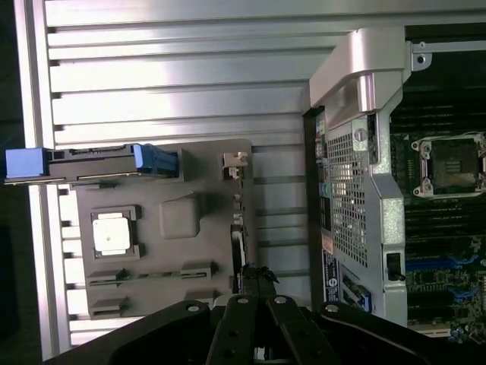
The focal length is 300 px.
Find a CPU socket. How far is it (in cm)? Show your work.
Position in the image: (452, 160)
Edges: (448, 136), (451, 198)
Span in the image = √((451 - 448)² + (198 - 136)²) = 62 px
Actual span ≈ 7.5 cm
Distance from the camera = focal length · actual span / span in the image = 300 · 7.5 / 62 = 36.3 cm
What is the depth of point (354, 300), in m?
0.312
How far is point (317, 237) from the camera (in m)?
0.362
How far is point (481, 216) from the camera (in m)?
0.361
